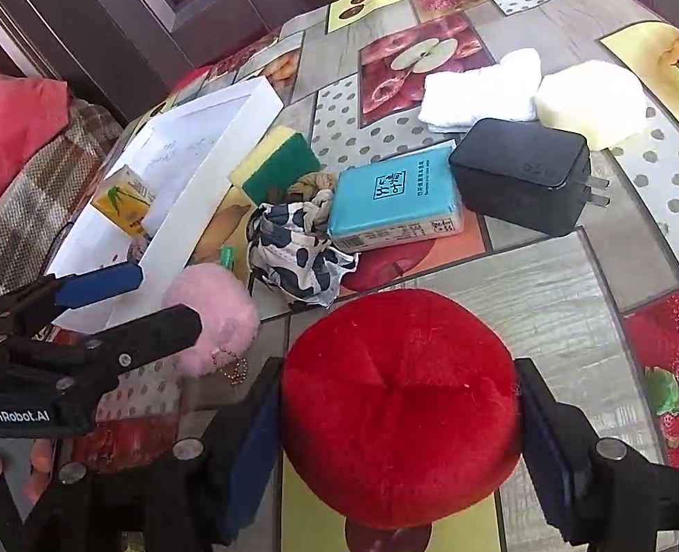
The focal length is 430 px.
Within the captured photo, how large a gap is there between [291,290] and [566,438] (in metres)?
0.176

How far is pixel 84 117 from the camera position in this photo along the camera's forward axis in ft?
2.428

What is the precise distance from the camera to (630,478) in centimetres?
5.8

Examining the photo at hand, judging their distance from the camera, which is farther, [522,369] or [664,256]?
[664,256]

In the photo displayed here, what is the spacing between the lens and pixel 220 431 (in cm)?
8.7

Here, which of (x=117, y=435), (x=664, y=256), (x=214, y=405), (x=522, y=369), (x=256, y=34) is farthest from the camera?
(x=256, y=34)

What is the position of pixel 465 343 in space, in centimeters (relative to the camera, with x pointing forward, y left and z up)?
(10.2, -3.1, -1.7)

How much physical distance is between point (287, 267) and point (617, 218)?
0.174 m

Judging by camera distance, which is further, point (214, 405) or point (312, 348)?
point (214, 405)

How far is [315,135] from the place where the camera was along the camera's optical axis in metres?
0.365

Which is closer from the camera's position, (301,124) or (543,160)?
(543,160)

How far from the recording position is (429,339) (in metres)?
0.103

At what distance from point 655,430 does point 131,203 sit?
0.422 meters

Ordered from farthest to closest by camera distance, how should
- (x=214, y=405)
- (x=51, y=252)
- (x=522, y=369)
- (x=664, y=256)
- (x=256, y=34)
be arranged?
(x=256, y=34) > (x=51, y=252) > (x=214, y=405) > (x=664, y=256) > (x=522, y=369)

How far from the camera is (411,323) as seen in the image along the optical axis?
0.351 feet

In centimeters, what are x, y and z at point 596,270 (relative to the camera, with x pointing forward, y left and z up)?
(17.4, -12.0, 0.2)

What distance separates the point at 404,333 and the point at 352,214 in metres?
0.138

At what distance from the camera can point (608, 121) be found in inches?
7.48

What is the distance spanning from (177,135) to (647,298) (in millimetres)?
575

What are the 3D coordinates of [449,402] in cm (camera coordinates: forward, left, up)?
(9.1, -2.4, -2.9)

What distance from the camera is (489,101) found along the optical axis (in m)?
0.238

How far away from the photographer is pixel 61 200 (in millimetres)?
702

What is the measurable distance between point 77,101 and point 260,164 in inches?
28.62
